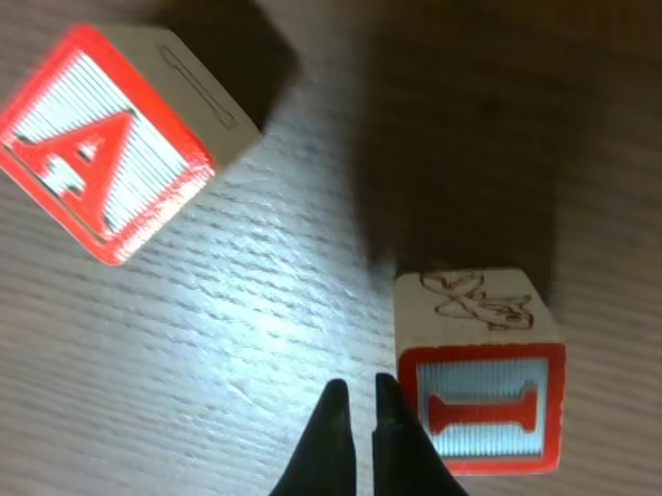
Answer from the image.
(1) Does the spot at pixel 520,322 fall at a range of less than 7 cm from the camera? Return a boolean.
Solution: False
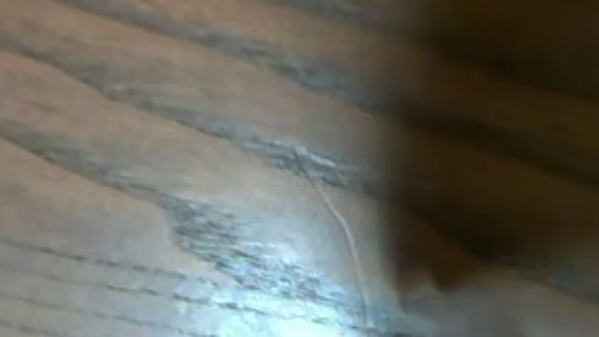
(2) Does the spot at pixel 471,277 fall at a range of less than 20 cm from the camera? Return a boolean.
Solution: True
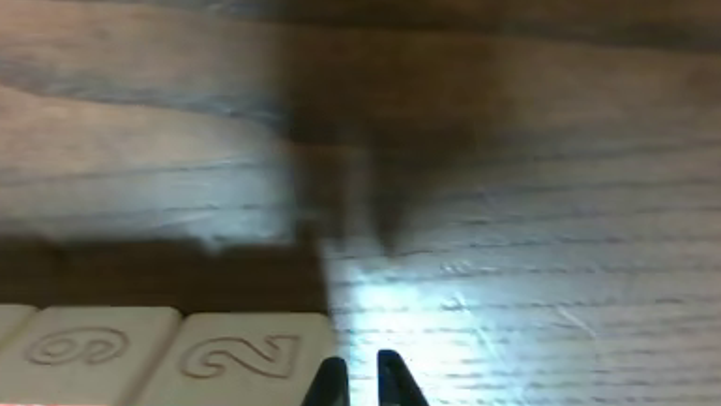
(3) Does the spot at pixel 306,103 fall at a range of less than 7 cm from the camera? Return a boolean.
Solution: False
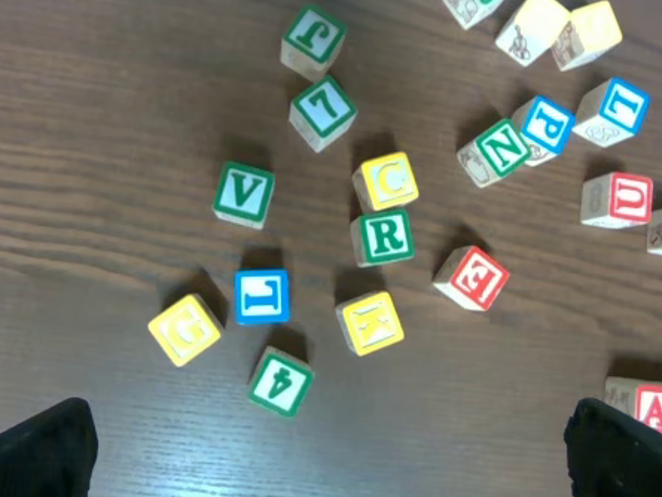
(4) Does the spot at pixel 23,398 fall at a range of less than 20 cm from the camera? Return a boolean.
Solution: False
